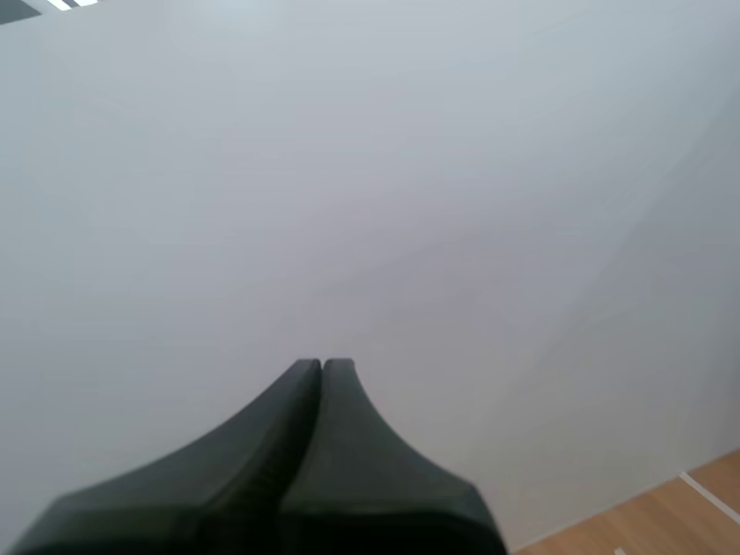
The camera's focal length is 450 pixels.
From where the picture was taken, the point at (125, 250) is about 40.2 centimeters away.
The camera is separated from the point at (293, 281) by 45.1 centimeters.
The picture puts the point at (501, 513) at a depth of 60.6 centimeters.
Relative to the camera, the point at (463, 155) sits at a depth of 45.9 centimeters.
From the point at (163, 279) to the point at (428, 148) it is 28.3 centimeters.
